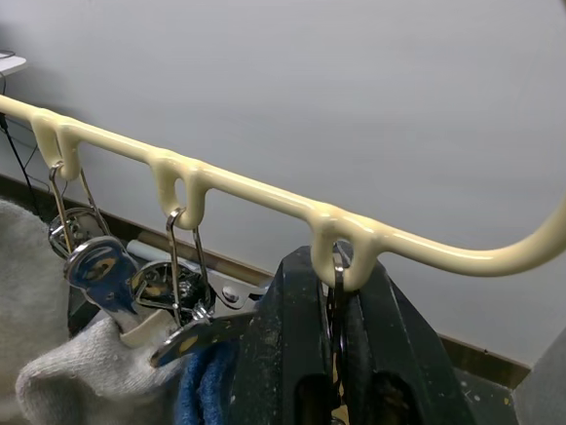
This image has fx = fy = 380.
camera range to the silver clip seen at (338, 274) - 7.6 cm
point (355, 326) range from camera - 7.0 cm
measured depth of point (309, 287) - 7.6 cm
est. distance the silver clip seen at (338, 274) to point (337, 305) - 0.6 cm
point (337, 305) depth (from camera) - 7.5 cm
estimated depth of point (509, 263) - 6.8 cm
